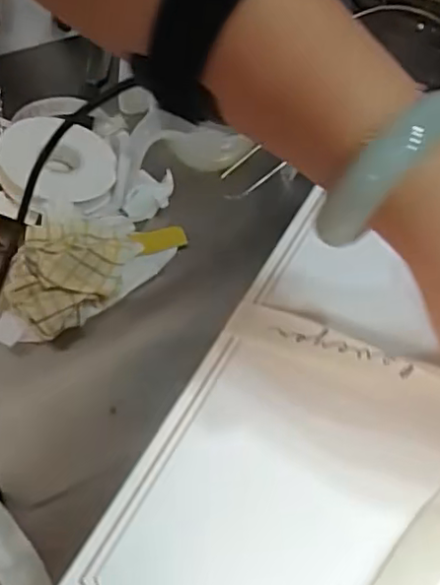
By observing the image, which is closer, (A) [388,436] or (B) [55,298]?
(A) [388,436]

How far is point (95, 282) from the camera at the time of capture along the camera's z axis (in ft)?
1.87

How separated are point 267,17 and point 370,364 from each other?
6.25 inches

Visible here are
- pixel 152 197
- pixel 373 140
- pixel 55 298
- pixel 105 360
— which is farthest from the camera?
pixel 105 360

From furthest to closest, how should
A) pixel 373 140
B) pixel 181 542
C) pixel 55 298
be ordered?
pixel 55 298, pixel 181 542, pixel 373 140

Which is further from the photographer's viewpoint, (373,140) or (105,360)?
(105,360)

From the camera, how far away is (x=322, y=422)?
0.902ft

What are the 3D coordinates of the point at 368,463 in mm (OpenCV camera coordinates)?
(64, 73, 265)

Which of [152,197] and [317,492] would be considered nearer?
[317,492]

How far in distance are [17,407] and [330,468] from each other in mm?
1025

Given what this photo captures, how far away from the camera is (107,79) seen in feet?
2.56

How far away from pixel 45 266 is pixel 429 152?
0.45 meters

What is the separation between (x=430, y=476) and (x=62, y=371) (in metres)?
1.00

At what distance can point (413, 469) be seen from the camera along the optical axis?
26.0cm

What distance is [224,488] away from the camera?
0.27 m

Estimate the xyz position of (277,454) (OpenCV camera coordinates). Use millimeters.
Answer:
(25, 70, 270)

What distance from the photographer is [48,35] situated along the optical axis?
2.861 feet

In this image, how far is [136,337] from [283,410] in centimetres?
87.8

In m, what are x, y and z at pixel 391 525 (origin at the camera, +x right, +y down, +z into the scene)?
(0.069, 0.094, 0.252)

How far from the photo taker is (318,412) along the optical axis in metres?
0.28

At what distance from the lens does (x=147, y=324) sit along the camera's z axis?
112.6 centimetres

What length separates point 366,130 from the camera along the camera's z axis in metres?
0.19
